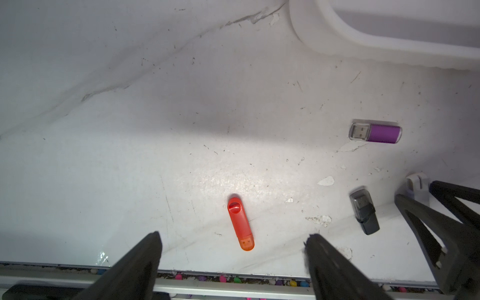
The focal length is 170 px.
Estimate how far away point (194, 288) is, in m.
0.22
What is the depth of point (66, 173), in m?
0.18
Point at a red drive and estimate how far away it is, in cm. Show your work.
Location: (240, 223)
Endpoints: (231, 194), (249, 250)
Size in the image = √((249 − 231)² + (250 − 194)²) = 59 px
Real size ≈ 6.8 cm
Depth = focal length × real size ÷ size in the image = 170 × 6.8 ÷ 59 = 19.6 cm
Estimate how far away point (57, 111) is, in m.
0.17
